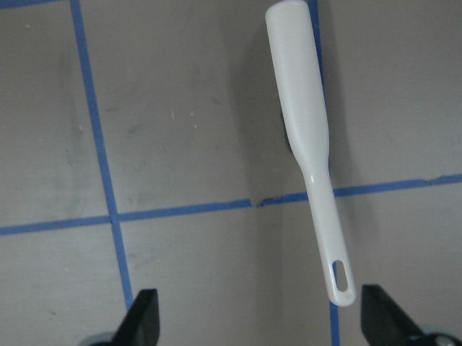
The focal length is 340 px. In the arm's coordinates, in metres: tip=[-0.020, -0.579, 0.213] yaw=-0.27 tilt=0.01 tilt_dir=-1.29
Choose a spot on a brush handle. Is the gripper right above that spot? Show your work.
Brush handle: at (292, 46)
Where the gripper would land: (243, 204)
Offset right in the picture ≈ 0.044 m
Offset up in the picture ≈ 0.153 m
Picture right, in the arm's axes = (cos(yaw), sin(yaw)) = (cos(-0.27), sin(-0.27)) = (0.964, -0.267)
Picture up, in the arm's axes = (-sin(yaw), cos(yaw)) = (0.267, 0.964)
Move = offset right × picture right + offset up × picture up = 0.044 × (0.964, -0.267) + 0.153 × (0.267, 0.964) = (0.083, 0.136) m
Goal = tip + move = (-0.020, -0.579) + (0.083, 0.136) = (0.063, -0.443) m
Distance to move = √(0.083² + 0.136²) = 0.159 m
Lined up (within 0.02 m)? 0.159 ≥ 0.02, so no
